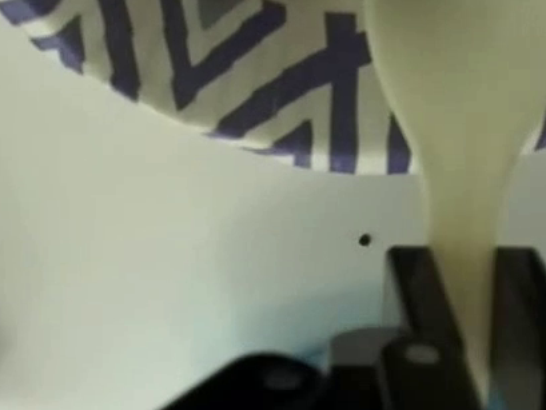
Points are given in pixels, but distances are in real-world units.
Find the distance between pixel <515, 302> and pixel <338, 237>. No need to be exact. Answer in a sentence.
I'd say 134 millimetres.
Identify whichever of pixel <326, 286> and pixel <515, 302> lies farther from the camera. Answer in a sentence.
Pixel <326, 286> is the farther one.
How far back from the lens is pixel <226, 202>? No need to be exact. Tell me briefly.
Approximately 274 millimetres.
